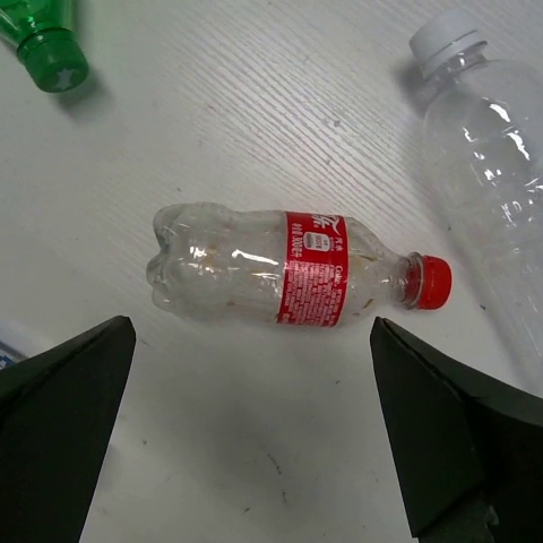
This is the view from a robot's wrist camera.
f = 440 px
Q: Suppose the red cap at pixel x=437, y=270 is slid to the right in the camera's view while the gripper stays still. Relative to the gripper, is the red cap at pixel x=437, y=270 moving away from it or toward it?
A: away from it
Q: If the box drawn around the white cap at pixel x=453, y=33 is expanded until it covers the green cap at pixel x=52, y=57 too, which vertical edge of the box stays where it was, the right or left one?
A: right
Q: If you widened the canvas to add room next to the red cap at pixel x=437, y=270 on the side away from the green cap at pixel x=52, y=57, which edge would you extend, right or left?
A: right
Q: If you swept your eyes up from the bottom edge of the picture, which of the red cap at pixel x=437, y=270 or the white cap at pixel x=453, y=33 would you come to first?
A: the red cap
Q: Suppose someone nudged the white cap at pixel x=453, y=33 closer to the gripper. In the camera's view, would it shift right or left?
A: left
